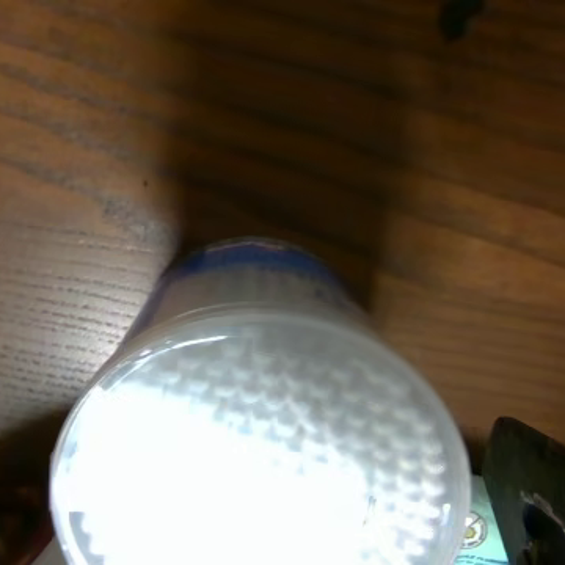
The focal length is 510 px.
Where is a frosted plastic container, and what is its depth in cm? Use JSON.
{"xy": [261, 448], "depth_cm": 9.4}
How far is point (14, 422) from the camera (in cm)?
18.7
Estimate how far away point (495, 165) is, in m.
0.157
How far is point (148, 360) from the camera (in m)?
0.091
